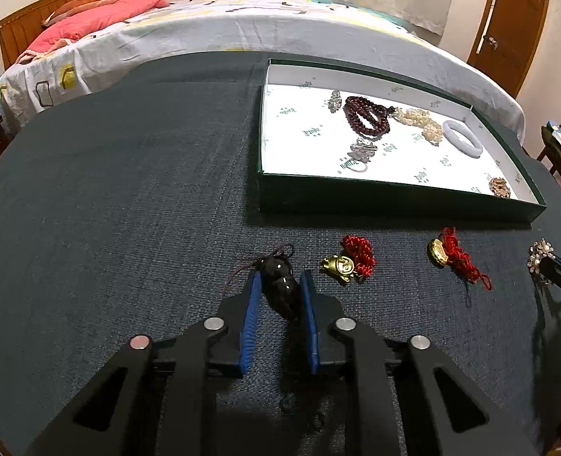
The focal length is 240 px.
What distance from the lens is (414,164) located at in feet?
0.654

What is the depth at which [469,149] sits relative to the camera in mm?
226

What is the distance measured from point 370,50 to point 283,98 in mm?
325

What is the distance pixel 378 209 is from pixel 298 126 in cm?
11.2

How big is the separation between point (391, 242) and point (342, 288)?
50mm

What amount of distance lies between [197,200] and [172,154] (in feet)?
0.194

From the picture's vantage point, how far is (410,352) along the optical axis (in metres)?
0.062

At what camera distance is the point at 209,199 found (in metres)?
0.159

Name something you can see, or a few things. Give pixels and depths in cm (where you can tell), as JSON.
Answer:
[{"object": "chair", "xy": [559, 158]}, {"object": "glossy black pendant", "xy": [283, 290], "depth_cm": 11.9}, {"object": "bed", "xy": [209, 29], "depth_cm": 38.2}, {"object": "wooden door", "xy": [510, 21]}]

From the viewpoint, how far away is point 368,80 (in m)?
0.258

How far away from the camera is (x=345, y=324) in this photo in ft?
0.256

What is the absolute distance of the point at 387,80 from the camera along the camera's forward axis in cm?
25.6

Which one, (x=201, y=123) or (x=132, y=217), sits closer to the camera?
(x=132, y=217)

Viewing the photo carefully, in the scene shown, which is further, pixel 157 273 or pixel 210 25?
pixel 210 25

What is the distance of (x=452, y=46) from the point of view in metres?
1.198

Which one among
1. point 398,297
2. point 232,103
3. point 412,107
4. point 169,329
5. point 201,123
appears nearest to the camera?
point 169,329

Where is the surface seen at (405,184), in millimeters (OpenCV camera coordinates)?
(75, -26, 131)

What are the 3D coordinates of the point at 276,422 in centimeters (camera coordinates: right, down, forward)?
(-0.2, 9.3, 8.9)
